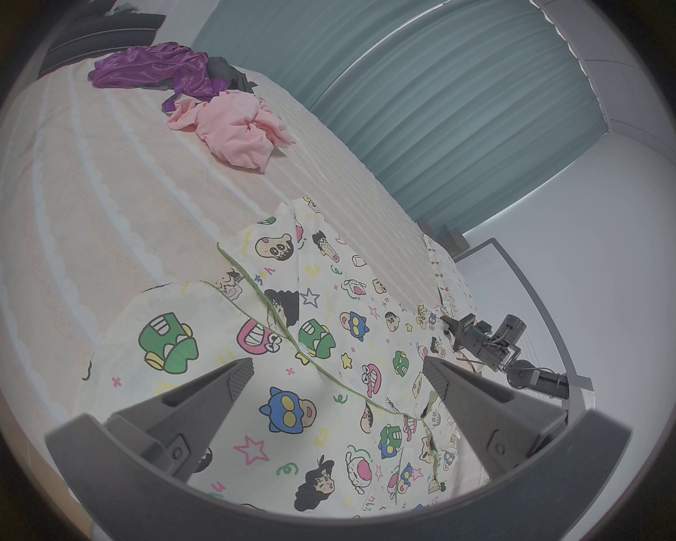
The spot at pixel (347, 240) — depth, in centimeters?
38.9 cm
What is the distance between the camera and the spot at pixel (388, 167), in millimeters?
1293 mm
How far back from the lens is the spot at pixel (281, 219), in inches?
10.2 in
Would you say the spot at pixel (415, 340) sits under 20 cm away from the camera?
no
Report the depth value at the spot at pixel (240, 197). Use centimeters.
23.5 cm
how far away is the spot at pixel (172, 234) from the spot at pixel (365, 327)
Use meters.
0.288 m
